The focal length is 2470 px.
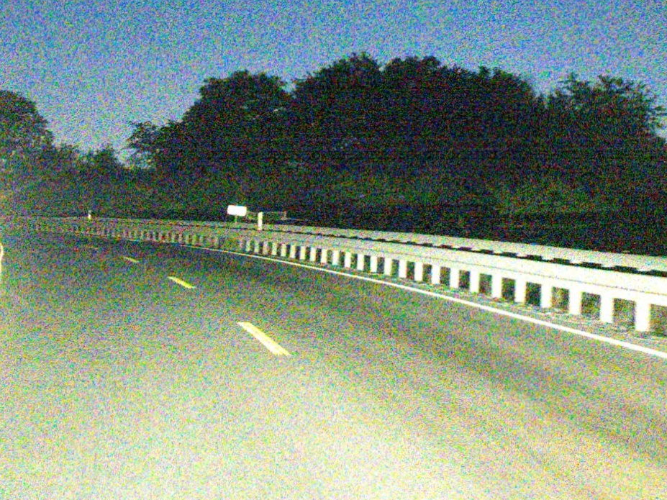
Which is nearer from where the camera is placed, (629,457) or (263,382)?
(629,457)

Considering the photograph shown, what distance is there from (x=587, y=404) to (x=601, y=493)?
5.49 meters

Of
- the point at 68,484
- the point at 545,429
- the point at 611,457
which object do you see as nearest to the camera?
the point at 68,484

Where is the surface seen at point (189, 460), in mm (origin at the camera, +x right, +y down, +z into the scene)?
(-830, 1208, 14220)

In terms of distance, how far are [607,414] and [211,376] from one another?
3.98m

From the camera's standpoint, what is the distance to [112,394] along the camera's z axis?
60.4ft

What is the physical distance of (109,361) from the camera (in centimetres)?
2197

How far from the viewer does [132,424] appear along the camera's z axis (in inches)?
639

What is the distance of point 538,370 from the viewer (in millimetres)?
21893

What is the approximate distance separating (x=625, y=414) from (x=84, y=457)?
4942 mm

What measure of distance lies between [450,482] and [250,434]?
2697 millimetres

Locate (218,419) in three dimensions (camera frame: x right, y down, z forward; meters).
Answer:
(-0.77, 1.13, 16.57)

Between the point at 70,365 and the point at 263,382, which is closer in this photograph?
the point at 263,382

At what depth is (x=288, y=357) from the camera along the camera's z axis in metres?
23.0

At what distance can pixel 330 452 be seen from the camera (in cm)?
1469

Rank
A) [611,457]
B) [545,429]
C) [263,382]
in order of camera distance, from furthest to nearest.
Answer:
[263,382] → [545,429] → [611,457]

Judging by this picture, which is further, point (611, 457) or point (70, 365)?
point (70, 365)

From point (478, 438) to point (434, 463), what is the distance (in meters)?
1.55

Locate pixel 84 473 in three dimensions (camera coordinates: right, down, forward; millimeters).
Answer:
(-1344, 1203, 13299)

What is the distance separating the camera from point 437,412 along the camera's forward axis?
17.5 m

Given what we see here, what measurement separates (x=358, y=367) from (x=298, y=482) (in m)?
8.53

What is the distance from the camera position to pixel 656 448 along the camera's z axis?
15.1 metres

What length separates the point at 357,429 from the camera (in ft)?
52.8
